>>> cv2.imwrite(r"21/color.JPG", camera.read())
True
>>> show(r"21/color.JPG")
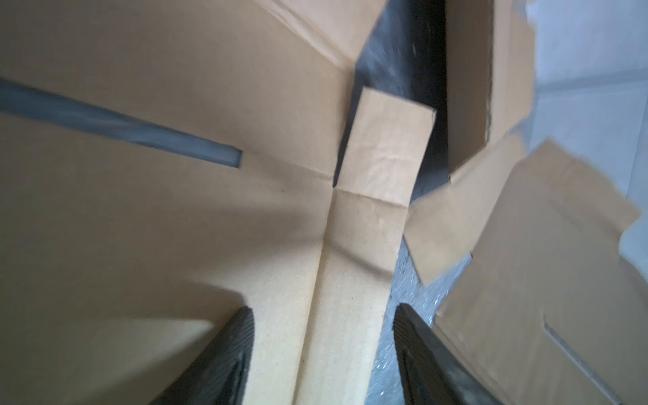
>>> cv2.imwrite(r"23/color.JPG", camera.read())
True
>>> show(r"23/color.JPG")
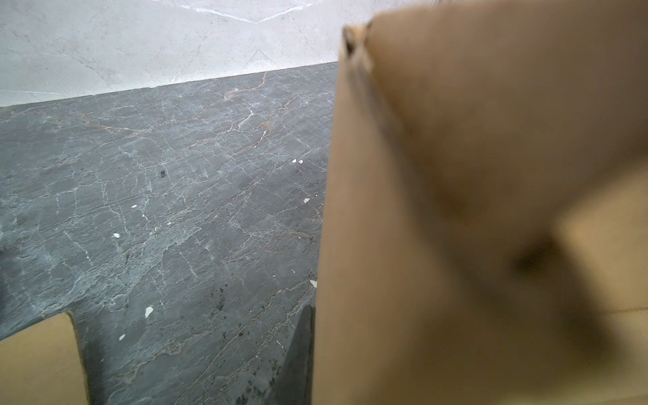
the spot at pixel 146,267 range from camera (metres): 0.165
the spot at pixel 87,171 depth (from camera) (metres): 0.211
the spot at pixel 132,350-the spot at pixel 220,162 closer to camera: spot at pixel 132,350
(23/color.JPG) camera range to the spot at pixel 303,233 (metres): 0.197
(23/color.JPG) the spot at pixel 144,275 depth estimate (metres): 0.161
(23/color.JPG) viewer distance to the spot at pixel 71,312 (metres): 0.143
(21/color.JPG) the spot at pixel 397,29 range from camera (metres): 0.143
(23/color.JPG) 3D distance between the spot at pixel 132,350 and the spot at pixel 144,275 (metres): 0.045
